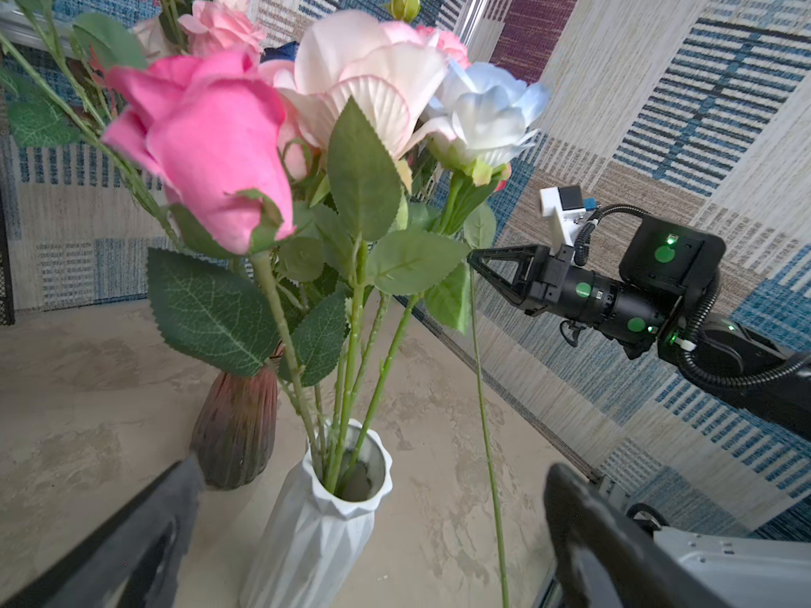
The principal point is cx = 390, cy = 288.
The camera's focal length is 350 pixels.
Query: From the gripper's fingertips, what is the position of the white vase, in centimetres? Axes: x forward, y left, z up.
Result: (15.5, 3.6, -11.1)
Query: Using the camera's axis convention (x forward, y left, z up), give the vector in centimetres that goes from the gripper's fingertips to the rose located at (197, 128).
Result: (-0.1, 4.5, 8.9)
